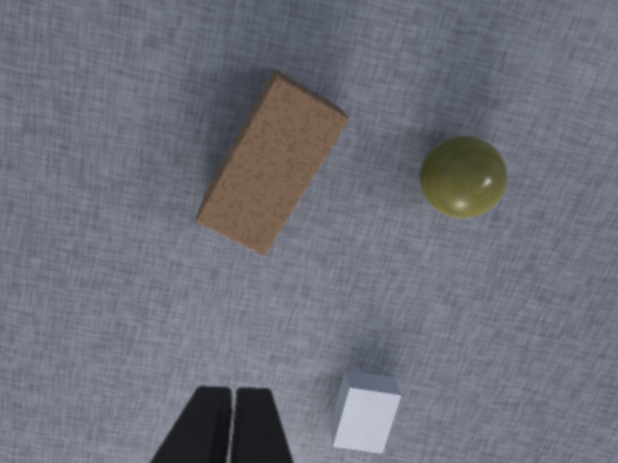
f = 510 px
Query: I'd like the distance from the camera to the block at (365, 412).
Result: 30.1 cm
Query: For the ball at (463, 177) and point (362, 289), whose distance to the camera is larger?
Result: point (362, 289)
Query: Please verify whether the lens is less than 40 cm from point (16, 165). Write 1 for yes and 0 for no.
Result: 1
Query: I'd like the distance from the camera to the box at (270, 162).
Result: 21.6 cm
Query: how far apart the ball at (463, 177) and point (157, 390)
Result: 21.2 cm
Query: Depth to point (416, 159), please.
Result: 26.4 cm
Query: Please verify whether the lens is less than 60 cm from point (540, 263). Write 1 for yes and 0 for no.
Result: 1
